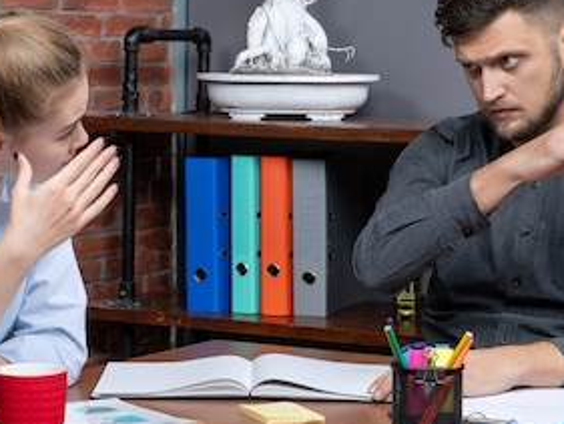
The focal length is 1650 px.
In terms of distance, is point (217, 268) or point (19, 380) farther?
point (217, 268)

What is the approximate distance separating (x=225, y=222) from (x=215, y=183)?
0.09m

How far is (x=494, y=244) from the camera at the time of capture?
2715 mm

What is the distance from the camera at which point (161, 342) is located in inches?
165

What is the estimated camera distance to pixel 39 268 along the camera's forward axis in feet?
7.55

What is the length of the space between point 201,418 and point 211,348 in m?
0.46

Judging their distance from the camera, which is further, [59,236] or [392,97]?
[392,97]

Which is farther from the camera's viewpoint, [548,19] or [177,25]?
[177,25]

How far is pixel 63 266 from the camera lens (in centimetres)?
233

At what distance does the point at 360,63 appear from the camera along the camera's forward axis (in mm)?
3986

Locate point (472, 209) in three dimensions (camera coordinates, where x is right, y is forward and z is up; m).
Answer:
(0.29, 2.54, 0.00)

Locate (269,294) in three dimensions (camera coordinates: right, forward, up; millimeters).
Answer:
(-27, 3700, -183)

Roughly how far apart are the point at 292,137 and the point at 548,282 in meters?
1.03

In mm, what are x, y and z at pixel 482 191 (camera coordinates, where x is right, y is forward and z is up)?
(302, 2526, 31)

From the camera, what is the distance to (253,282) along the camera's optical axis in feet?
12.2

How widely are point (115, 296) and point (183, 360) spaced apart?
5.62ft

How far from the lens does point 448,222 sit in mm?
2569

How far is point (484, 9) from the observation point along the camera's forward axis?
2.60 metres

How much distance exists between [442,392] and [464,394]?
31 cm

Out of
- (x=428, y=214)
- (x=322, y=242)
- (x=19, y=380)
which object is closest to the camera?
(x=19, y=380)

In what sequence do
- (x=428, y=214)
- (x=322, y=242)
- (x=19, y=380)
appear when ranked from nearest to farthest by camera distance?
(x=19, y=380)
(x=428, y=214)
(x=322, y=242)

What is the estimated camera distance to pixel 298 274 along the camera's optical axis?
3666mm

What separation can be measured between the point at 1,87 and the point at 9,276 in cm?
30
